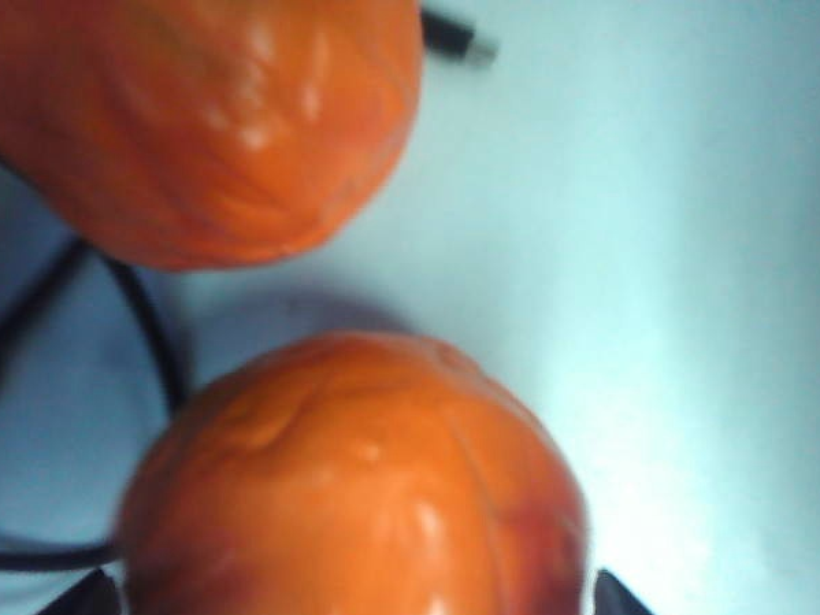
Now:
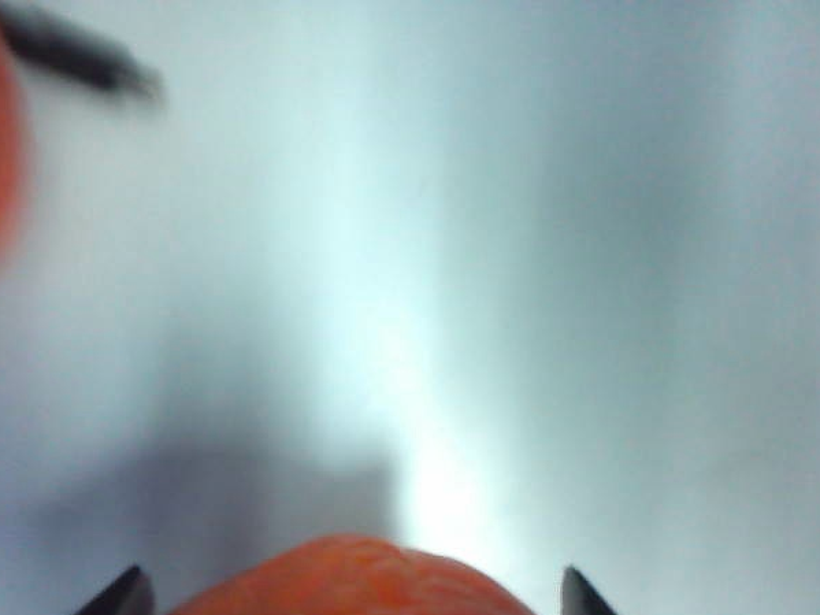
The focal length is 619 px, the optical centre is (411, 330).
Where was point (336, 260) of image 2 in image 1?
[632, 196]
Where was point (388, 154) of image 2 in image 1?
[695, 92]
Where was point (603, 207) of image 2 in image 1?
out of view
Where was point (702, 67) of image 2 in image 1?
out of view
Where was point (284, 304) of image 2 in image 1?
[578, 235]
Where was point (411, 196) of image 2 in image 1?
[715, 135]
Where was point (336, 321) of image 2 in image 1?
[625, 254]
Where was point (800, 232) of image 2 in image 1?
out of view
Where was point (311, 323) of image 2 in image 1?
[602, 255]
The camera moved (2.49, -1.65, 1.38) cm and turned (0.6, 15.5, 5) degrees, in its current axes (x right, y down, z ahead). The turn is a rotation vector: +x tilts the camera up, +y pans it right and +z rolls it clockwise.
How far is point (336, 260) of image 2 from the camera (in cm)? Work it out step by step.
Match in image 1: (632, 196)
Lens distortion: small
With the camera's turn undone = (632, 196) rotated by (-0.6, -15.5, -5) degrees = (445, 199)
Shift in x = 445 − 336 = 109 px
Pixels from centre = 445 − 411 = 34 px
Depth = (focal length × move right − pixels from centre × move ahead) / shift = (619 × 2.49 − 34 × 1.38) / 109 = (1541.31 − 46.92) / 109 = 1494.39 / 109 = 13.7 cm
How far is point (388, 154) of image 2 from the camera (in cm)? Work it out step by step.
Match in image 1: (695, 92)
Lens distortion: small
With the camera's turn undone = (695, 92) rotated by (-0.6, -15.5, -5) degrees = (491, 102)
Shift in x = 491 − 388 = 103 px
Pixels from centre = 491 − 411 = 80 px
Depth = (focal length × move right − pixels from centre × move ahead) / shift = (619 × 2.49 − 80 × 1.38) / 103 = (1541.31 − 110.4) / 103 = 1430.91 / 103 = 13.9 cm
